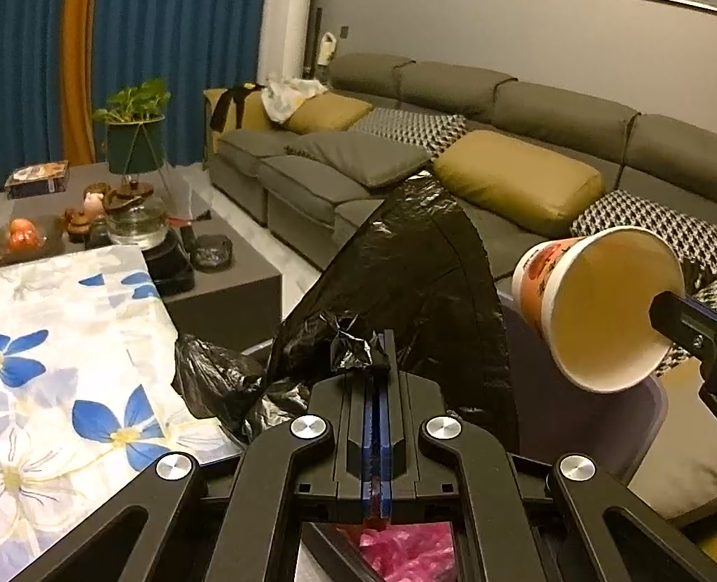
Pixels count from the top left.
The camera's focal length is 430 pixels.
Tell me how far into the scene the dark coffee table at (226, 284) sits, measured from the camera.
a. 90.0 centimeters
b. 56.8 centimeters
a

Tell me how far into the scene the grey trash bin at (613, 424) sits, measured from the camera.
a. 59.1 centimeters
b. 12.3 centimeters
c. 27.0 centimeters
c

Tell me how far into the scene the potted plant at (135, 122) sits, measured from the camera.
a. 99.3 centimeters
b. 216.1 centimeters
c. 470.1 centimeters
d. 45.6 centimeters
a

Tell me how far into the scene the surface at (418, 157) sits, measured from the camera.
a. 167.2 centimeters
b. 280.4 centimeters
a

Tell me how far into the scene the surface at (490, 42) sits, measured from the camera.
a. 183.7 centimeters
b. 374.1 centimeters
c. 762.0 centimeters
a

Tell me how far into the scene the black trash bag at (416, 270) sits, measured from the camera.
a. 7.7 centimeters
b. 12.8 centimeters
b

